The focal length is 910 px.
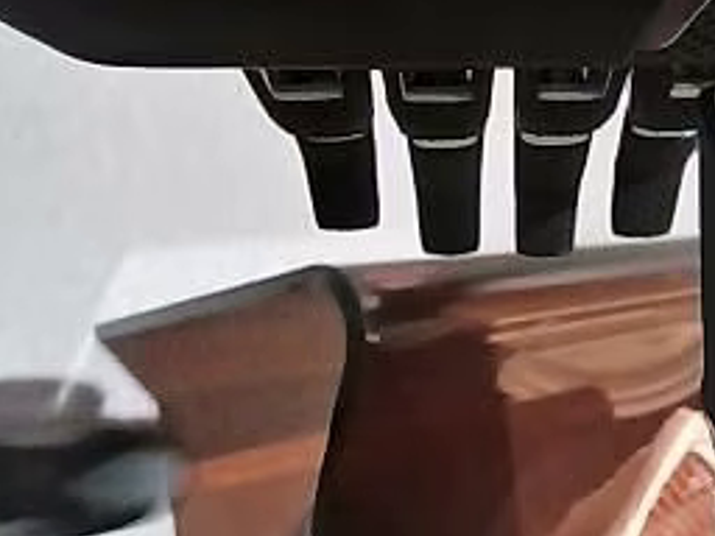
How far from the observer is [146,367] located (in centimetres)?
65.1

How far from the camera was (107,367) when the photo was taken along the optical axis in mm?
641

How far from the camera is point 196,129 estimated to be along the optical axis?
28.70 inches

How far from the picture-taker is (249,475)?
0.657 metres

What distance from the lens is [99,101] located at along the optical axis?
70.0 cm

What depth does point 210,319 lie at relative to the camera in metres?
0.677

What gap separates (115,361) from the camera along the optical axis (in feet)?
2.113

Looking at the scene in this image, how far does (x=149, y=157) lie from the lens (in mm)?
704

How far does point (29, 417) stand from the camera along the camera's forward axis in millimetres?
611
